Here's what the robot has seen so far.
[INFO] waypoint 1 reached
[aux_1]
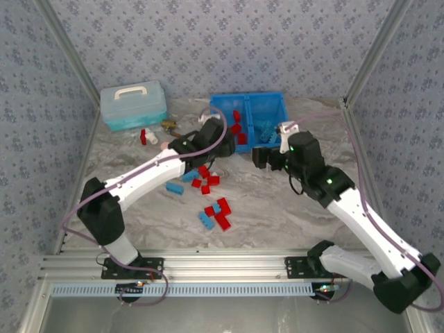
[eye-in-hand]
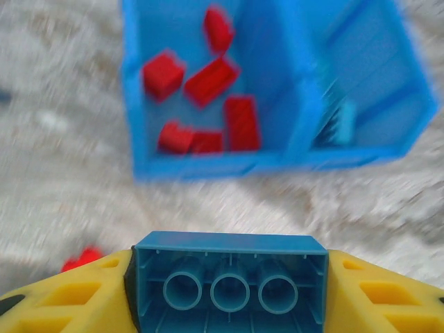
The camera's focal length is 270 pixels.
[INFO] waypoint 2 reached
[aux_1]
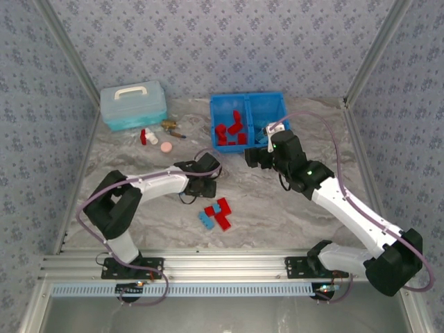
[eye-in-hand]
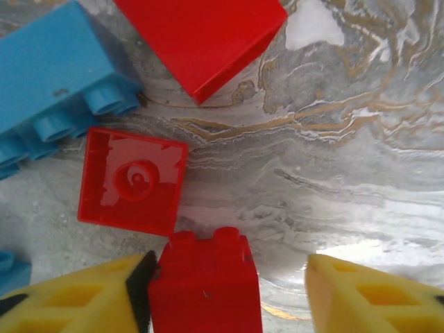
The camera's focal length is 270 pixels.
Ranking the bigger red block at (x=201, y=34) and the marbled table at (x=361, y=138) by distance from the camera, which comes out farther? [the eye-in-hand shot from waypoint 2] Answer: The marbled table
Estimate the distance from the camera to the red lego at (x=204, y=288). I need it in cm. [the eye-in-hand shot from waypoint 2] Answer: Roughly 7.5 cm
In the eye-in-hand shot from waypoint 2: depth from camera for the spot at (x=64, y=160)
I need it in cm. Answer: Roughly 10.0 cm
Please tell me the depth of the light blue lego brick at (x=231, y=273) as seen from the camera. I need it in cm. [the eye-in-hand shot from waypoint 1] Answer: Roughly 8.3 cm
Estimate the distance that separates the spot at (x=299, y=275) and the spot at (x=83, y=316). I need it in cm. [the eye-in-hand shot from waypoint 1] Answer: Roughly 6.3 cm
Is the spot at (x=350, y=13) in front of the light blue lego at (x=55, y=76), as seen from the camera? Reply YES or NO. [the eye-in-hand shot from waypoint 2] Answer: NO
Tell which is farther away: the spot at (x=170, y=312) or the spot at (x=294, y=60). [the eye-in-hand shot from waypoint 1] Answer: The spot at (x=294, y=60)
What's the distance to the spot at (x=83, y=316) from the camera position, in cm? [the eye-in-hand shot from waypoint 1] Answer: Roughly 5.5 cm
